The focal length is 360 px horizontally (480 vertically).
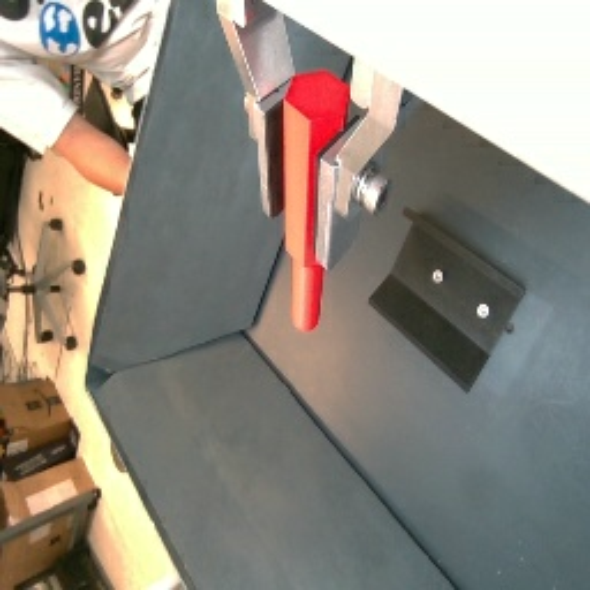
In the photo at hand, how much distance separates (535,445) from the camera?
337 millimetres

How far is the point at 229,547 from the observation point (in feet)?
1.349

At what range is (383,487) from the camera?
42.4cm

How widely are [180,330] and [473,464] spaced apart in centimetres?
39.0

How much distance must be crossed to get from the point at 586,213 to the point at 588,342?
8.5cm

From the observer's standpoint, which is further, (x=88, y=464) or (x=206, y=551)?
(x=88, y=464)

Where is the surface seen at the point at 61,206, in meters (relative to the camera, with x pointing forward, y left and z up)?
(2.572, 1.641, 0.478)

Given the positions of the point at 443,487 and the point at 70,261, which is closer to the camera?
the point at 443,487

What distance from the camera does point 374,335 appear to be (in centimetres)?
42.8

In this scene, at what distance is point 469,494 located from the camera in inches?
14.58

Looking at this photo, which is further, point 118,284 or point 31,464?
point 31,464

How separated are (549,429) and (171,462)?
1.384ft

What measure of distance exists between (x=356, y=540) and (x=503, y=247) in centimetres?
28.2

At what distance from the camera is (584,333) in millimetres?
316

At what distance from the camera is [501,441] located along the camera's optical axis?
0.353 m

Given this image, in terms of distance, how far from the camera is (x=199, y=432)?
1.570 feet

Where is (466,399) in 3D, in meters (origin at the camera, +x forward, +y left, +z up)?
(0.371, -0.185, -0.082)

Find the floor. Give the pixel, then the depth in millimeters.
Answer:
(300, 496), 429 millimeters
